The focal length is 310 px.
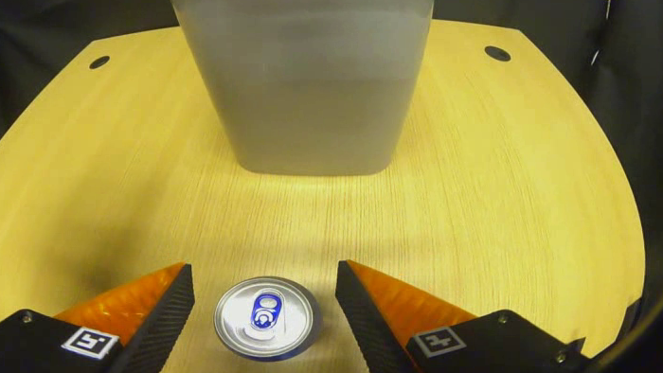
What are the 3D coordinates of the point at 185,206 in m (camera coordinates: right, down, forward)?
(-0.142, 0.027, 0.274)

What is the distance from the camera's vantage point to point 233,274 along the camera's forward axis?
0.239 m

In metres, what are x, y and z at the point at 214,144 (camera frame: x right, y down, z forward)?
(-0.133, -0.053, 0.323)

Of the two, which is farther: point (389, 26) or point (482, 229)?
point (482, 229)

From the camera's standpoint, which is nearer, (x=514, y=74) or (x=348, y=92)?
(x=348, y=92)

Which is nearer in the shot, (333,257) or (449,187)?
(333,257)

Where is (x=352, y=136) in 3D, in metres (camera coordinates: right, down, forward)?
(0.019, -0.047, 0.255)

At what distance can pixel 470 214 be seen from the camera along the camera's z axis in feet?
0.922

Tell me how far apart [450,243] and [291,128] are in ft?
0.614

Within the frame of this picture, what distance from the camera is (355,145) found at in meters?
0.266

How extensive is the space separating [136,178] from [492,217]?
385mm

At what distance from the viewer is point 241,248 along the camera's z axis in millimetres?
253

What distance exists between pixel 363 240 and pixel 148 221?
208 mm

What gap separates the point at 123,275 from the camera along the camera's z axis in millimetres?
224

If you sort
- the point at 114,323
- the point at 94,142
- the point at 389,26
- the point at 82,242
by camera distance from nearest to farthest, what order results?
the point at 114,323 → the point at 389,26 → the point at 82,242 → the point at 94,142

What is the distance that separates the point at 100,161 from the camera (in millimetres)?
298

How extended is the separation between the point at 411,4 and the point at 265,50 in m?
0.102

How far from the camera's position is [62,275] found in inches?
8.25

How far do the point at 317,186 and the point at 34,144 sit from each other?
18.29 inches

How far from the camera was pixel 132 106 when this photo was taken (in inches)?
14.21

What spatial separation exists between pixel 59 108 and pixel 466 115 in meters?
0.671

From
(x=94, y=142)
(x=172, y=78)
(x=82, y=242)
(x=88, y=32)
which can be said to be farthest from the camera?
(x=88, y=32)

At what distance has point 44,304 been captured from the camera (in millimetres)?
185
